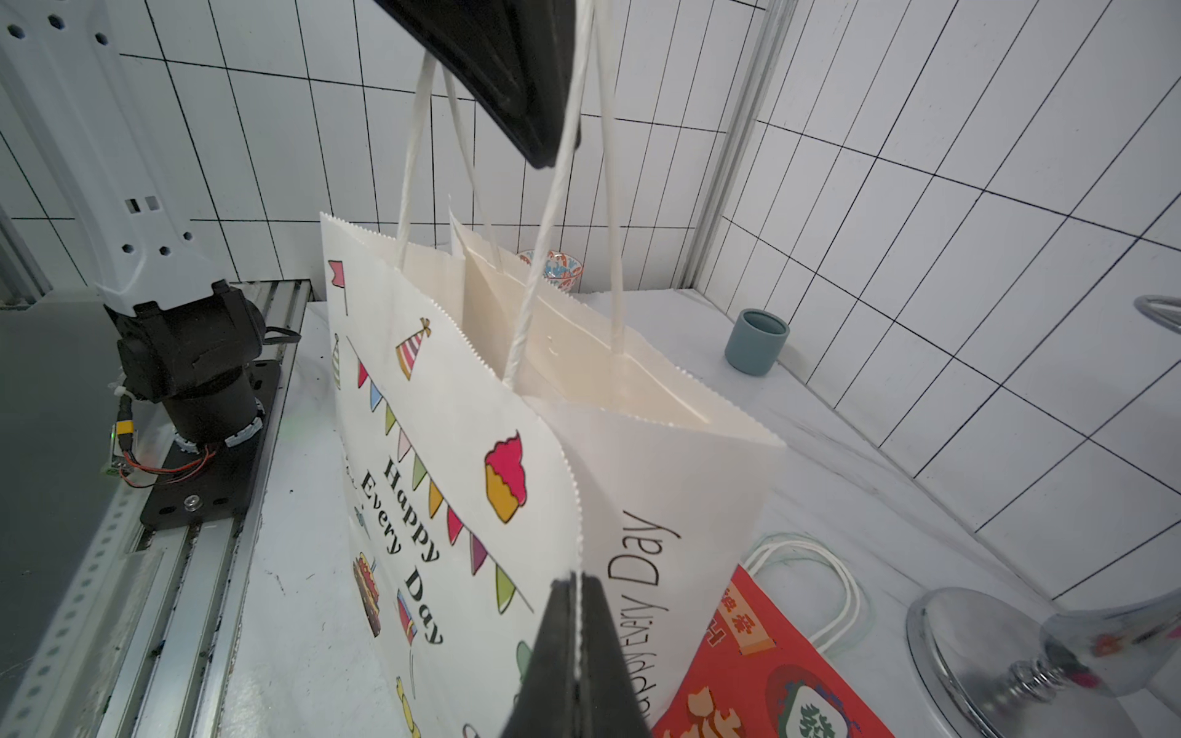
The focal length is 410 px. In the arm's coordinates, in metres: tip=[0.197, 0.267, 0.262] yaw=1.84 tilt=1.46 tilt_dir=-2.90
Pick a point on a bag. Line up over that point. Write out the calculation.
Bag: pixel (576, 462)
Going straight down, the gripper lands: below the picture
Error right in the picture ≈ -0.004 m
Error up in the picture ≈ 0.027 m
Picture right, in the arm's axes = (cos(yaw), sin(yaw)) = (cos(1.84), sin(1.84)) = (-0.266, 0.964)
Picture up, in the arm's axes = (-sin(yaw), cos(yaw)) = (-0.964, -0.266)
Move = error right × picture right + error up × picture up = -0.004 × (-0.266, 0.964) + 0.027 × (-0.964, -0.266) = (-0.025, -0.011) m
New position = tip + move = (0.197, 0.267) + (-0.025, -0.011) = (0.172, 0.256) m
Distance to move = √((-0.025)² + (-0.011)²) = 0.027 m
Already lined up (within 0.02 m)? 0.027 ≥ 0.02, so no
